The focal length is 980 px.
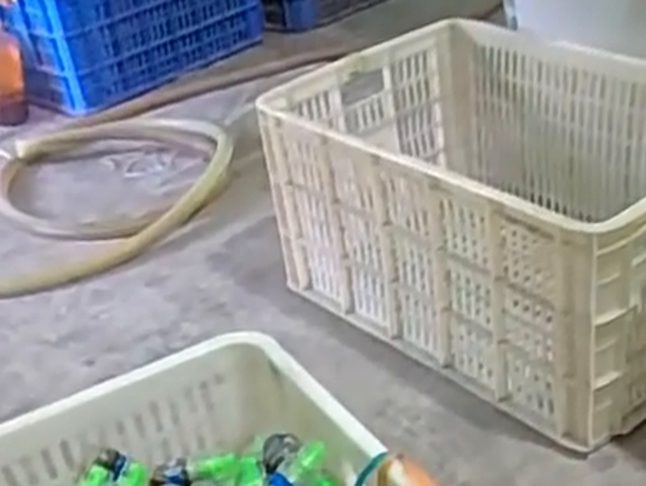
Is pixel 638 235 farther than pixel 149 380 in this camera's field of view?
Yes

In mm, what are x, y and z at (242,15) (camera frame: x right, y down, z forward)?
(-207, -585, 2568)

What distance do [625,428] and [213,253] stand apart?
0.750 meters

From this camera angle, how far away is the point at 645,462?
1105mm

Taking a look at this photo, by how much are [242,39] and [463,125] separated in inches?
43.78

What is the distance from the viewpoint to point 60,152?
2.025m

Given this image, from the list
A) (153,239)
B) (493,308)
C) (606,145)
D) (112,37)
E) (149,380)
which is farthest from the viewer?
(112,37)

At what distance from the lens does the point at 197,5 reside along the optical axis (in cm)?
231.2

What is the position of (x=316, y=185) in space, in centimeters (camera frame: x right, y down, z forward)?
(-0.9, -7.9, 136.2)

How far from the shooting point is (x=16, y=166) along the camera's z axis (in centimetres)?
201.7

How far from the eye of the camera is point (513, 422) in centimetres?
118.0

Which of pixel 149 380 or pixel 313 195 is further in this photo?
pixel 313 195

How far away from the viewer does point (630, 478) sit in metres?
1.082

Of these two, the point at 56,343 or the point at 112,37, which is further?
the point at 112,37

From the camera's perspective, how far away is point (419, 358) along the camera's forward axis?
4.232ft

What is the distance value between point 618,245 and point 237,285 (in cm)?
72.8

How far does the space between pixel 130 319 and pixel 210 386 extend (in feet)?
2.071

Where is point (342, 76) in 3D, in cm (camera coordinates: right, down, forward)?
(2.9, -24.9, 148.7)

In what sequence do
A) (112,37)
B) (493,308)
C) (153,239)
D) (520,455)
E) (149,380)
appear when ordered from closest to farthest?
1. (149,380)
2. (520,455)
3. (493,308)
4. (153,239)
5. (112,37)

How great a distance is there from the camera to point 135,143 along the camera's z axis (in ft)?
6.452

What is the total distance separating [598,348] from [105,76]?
155.2 centimetres

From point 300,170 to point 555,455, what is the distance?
51.7 cm

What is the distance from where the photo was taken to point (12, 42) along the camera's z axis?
2126mm
